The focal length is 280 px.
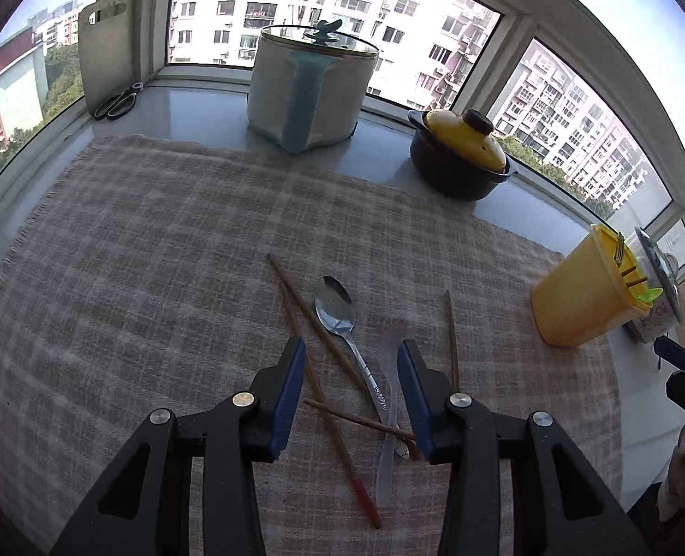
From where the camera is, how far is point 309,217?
0.296m

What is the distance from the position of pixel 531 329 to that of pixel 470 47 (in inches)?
19.71

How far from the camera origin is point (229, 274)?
0.237 metres

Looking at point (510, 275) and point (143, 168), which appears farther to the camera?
point (510, 275)

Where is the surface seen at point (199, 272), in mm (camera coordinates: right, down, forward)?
(-126, -5, 230)

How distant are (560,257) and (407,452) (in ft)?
1.490

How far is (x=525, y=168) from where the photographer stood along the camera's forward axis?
1.797 ft

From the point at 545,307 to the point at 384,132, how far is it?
1.276 ft

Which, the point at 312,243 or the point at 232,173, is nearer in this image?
the point at 312,243

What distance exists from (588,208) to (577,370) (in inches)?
24.28

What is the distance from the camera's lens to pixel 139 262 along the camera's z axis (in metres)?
0.216

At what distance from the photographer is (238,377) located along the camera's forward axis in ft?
0.640

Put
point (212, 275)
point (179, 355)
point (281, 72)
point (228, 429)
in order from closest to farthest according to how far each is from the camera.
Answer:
point (228, 429) < point (179, 355) < point (212, 275) < point (281, 72)

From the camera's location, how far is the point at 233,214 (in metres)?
0.272

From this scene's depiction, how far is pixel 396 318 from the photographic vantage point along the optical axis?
0.845ft

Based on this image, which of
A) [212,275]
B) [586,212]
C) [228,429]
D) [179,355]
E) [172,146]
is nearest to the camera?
[228,429]

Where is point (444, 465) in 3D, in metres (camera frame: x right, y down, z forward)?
(0.086, 0.161, 0.193)

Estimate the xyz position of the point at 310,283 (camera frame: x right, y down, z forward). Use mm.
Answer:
(-29, 5, 255)

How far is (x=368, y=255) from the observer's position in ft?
0.951

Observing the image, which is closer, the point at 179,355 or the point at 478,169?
the point at 179,355

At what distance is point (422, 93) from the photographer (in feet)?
1.533

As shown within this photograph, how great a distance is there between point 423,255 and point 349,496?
0.833ft

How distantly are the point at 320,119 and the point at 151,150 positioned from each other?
0.763ft
